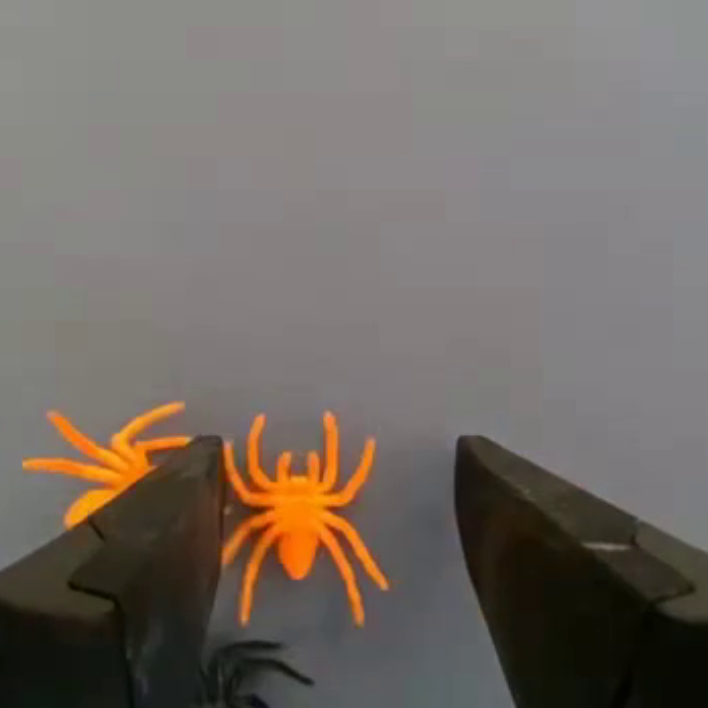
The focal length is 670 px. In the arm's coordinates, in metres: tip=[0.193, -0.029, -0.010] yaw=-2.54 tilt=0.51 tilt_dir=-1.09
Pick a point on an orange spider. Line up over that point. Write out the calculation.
Orange spider: at (293, 519)
Where the gripper would land: (338, 472)
Offset right in the image ≈ -0.008 m
Offset up in the image ≈ -0.008 m
Image right, in the arm's axes = (cos(yaw), sin(yaw)) = (cos(-2.54), sin(-2.54)) = (-0.824, -0.566)
Image up, in the arm's axes = (-sin(yaw), cos(yaw)) = (0.566, -0.824)
Move = offset right × image right + offset up × image up = -0.008 × (-0.824, -0.566) + (-0.008) × (0.566, -0.824) = (0.002, 0.011) m
Target = tip + move = (0.193, -0.029) + (0.002, 0.011) = (0.195, -0.018) m
Length of the move = √(0.002² + 0.011²) = 0.011 m
Lined up to begin with (within 0.02 m)? 0.011 < 0.02, so yes
